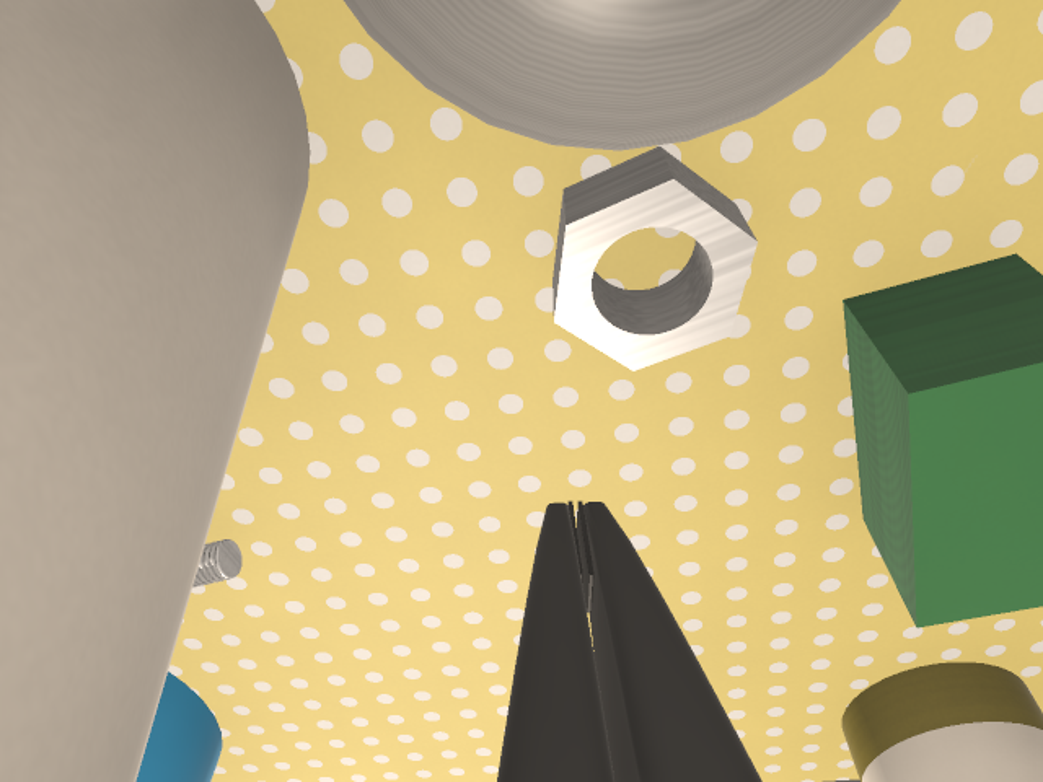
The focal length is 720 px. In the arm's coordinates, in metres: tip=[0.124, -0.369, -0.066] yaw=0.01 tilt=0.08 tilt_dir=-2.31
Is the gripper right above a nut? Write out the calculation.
Nut: at (667, 305)
Spot straight below the gripper: (568, 400)
Gap right in the image ≈ 0.013 m
Gap up in the image ≈ 0.024 m
Image right, in the arm's axes = (cos(yaw), sin(yaw)) = (cos(0.01), sin(0.01)) = (1.000, 0.010)
Image up, in the arm's axes = (-sin(yaw), cos(yaw)) = (-0.010, 1.000)
Move = gap right · image right + gap up · image up = 0.013 · (1.000, 0.010) + 0.024 · (-0.010, 1.000) = (0.013, 0.024) m
New position = tip + move = (0.124, -0.369) + (0.013, 0.024) = (0.137, -0.345) m
Length of the move = √(0.013² + 0.024²) = 0.027 m
Lined up (within 0.02 m)? 0.027 ≥ 0.02, so no
